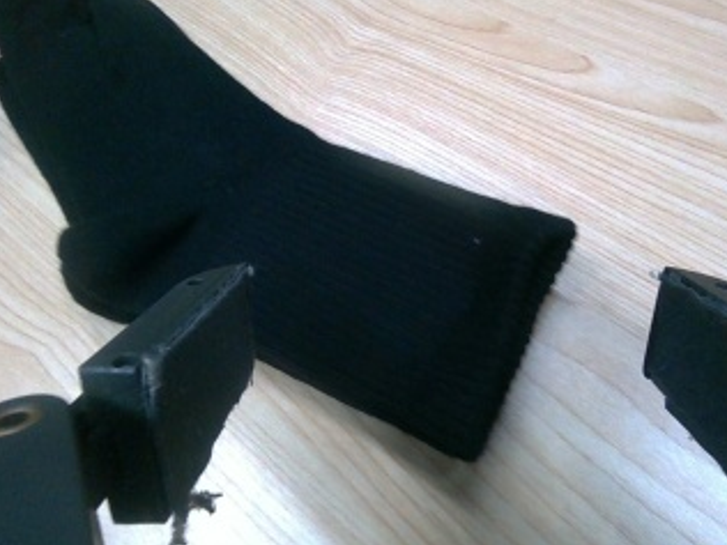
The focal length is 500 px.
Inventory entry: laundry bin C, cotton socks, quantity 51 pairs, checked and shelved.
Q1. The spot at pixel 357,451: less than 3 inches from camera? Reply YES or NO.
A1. NO.

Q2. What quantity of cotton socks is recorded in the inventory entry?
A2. 51 pairs

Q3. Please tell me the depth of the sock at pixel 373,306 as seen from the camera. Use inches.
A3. It's about 5.8 inches away.

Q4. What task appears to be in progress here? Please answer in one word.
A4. Grasping

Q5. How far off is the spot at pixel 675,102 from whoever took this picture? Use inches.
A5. Looks like 7.0 inches.

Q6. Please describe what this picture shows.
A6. A black sock lies on a light wood-grain surface, with dark gripper fingers visible at the left and right edges of the picture.

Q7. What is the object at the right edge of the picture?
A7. It is a dark gripper finger.

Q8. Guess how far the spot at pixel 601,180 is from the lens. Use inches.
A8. 6.6 inches, roughly.

